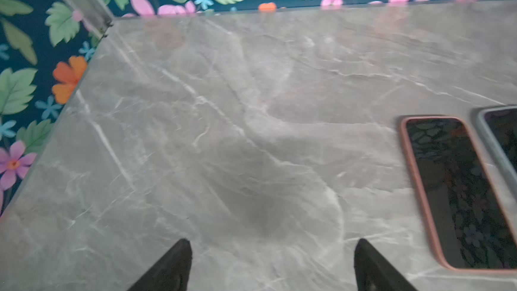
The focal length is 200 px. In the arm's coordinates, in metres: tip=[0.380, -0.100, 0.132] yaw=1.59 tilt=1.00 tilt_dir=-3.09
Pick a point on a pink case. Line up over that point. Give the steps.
Pink case: pixel (460, 191)
Where the gripper would land: (278, 257)
Error right in the picture ≈ 0.196 m
Error up in the picture ≈ 0.054 m
Picture right, in the arm's axes = (cos(yaw), sin(yaw)) = (cos(1.59), sin(1.59)) = (-0.019, 1.000)
Picture up, in the arm's axes = (-sin(yaw), cos(yaw)) = (-1.000, -0.019)
Move = error right × picture right + error up × picture up = 0.196 × (-0.019, 1.000) + 0.054 × (-1.000, -0.019) = (-0.058, 0.195) m
Goal = tip + move = (0.380, -0.100) + (-0.058, 0.195) = (0.322, 0.095) m
Length of the move = √((-0.058)² + 0.195²) = 0.203 m
Lined up already (within 0.02 m)? 0.203 ≥ 0.02, so no
